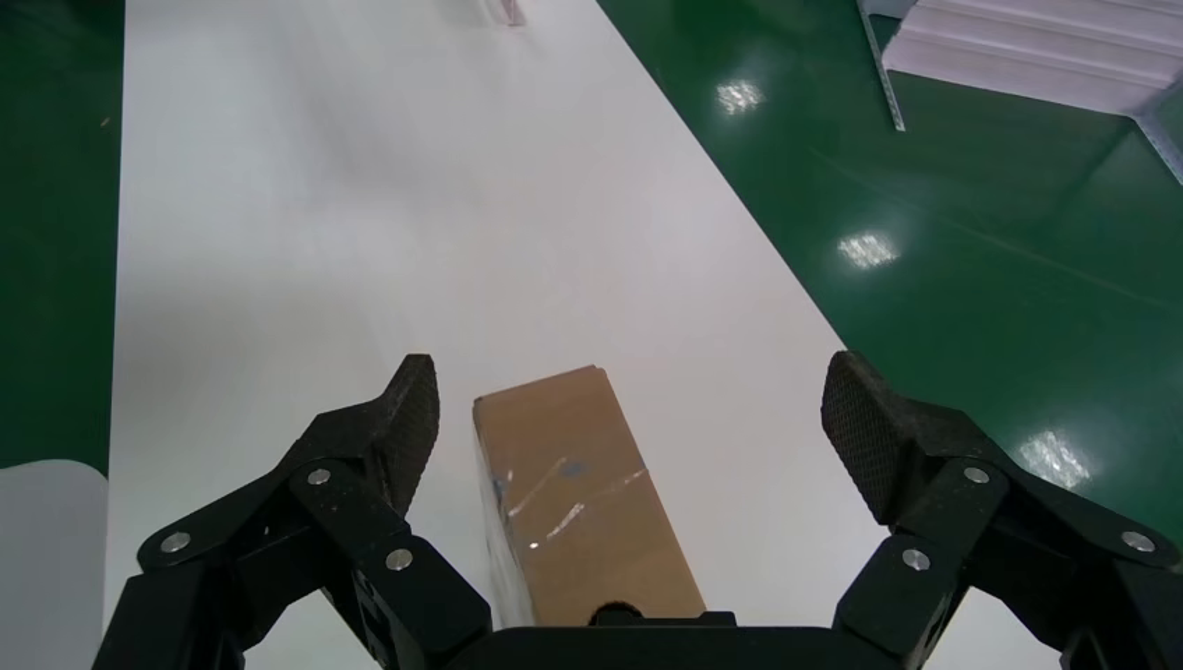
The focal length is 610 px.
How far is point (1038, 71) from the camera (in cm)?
212.3
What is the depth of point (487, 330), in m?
0.52
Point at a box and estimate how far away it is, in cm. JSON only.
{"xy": [579, 489], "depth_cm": 19.7}
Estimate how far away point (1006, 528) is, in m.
0.10
